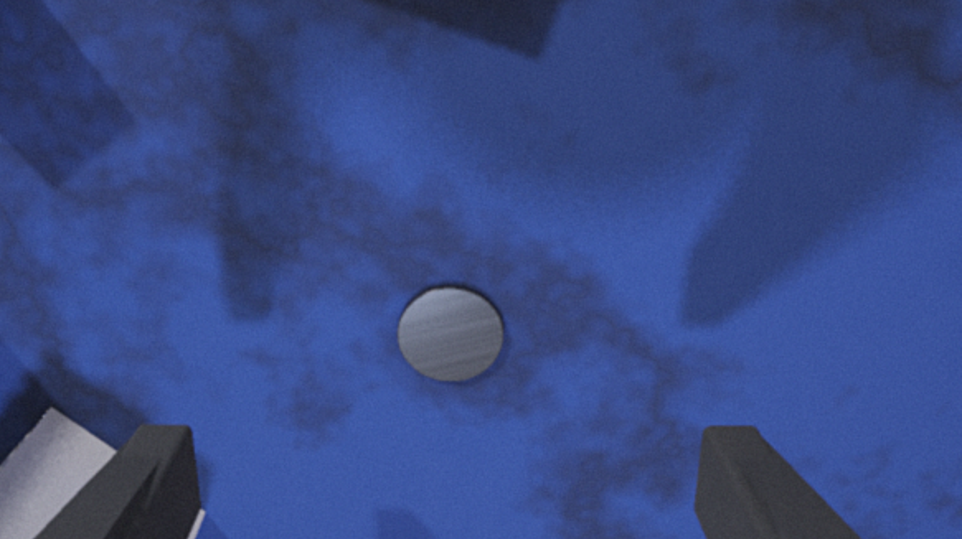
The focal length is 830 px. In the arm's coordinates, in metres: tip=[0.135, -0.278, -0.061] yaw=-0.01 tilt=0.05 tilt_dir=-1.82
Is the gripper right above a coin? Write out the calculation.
Coin: pixel (451, 332)
Spot straight below the gripper: (448, 347)
Error right in the image ≈ 0.000 m
Error up in the image ≈ 0.003 m
Image right, in the arm's axes = (cos(yaw), sin(yaw)) = (cos(-0.01), sin(-0.01)) = (1.000, -0.010)
Image up, in the arm's axes = (-sin(yaw), cos(yaw)) = (0.010, 1.000)
Move = error right × image right + error up × image up = 0.000 × (1.000, -0.010) + 0.003 × (0.010, 1.000) = (0.000, 0.003) m
Target = tip + move = (0.135, -0.278) + (0.000, 0.003) = (0.135, -0.275) m
Length of the move = √(0.000² + 0.003²) = 0.003 m
Lined up (within 0.02 m)? 0.003 < 0.02, so yes
